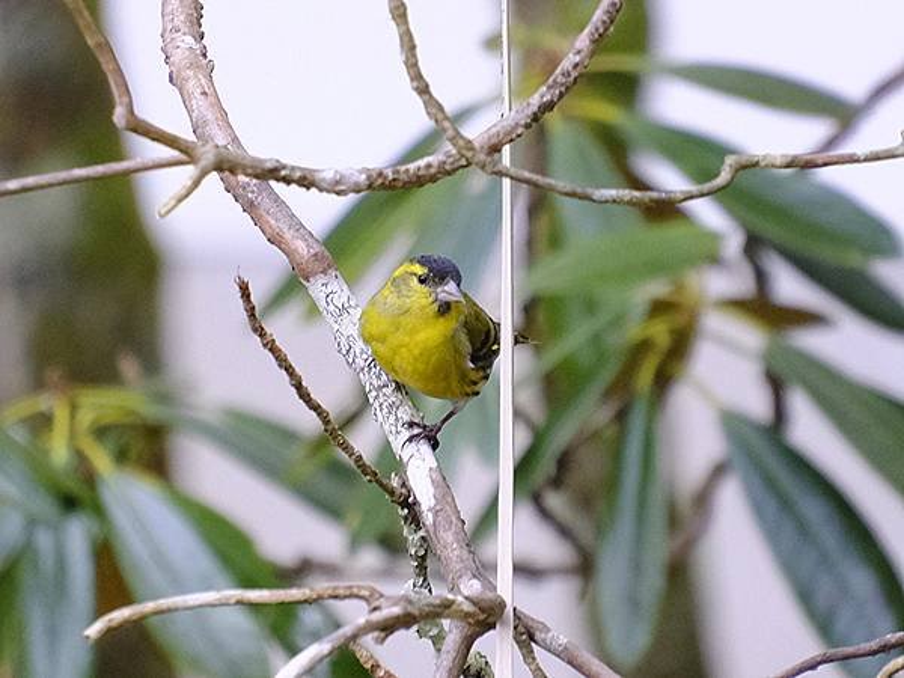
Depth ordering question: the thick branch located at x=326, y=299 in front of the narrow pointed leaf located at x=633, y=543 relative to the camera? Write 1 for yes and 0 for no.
1
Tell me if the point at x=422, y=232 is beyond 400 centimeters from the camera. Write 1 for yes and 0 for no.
0
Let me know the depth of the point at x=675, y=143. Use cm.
It's roughly 147 centimeters from the lens.
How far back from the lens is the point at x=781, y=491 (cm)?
The point at x=781, y=491 sits about 143 centimeters away.
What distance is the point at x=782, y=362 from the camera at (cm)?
It's 144 centimeters away.
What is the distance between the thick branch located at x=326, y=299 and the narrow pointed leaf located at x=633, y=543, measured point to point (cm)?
Best guess: 53 centimeters.
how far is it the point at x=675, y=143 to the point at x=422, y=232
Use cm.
Around 17 centimeters, point to point.
